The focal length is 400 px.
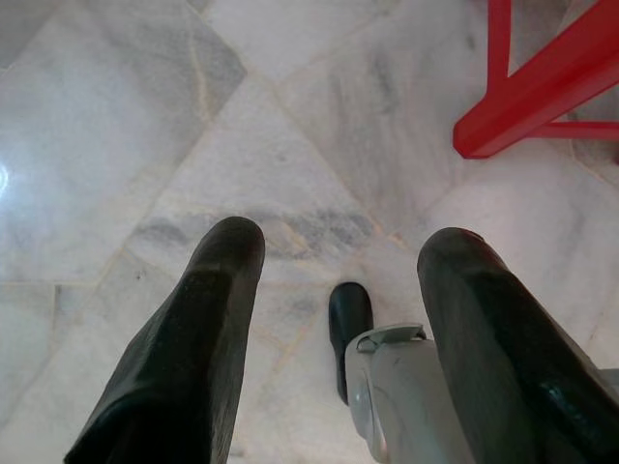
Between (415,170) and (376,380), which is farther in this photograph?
(415,170)

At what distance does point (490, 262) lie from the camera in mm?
83

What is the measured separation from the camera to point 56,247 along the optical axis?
64.3cm

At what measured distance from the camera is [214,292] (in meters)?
0.068

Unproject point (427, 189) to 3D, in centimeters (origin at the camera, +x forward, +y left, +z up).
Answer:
(65.8, -19.8, 6.5)

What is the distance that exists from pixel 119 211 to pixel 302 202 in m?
0.303

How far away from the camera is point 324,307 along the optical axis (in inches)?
25.16

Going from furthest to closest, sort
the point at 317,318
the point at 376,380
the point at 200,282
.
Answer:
the point at 317,318 → the point at 376,380 → the point at 200,282

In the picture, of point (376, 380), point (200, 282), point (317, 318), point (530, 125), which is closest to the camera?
point (200, 282)

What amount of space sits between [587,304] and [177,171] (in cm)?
73.0

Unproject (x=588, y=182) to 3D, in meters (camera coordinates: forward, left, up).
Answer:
(0.672, -0.486, 0.080)

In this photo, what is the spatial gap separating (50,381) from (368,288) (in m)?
0.536

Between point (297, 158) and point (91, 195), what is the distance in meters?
0.349

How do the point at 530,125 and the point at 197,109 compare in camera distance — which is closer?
the point at 530,125

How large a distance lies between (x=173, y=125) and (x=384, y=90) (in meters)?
0.363

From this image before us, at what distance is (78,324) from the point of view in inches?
24.96

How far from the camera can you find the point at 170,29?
67.3 cm

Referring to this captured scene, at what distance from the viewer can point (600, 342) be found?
654 mm

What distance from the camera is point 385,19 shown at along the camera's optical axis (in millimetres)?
681

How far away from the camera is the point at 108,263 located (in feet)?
2.104

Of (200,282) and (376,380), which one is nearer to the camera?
(200,282)

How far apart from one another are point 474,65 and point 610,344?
533mm

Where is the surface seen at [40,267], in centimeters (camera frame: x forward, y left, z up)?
(64.1, 44.3, -6.4)
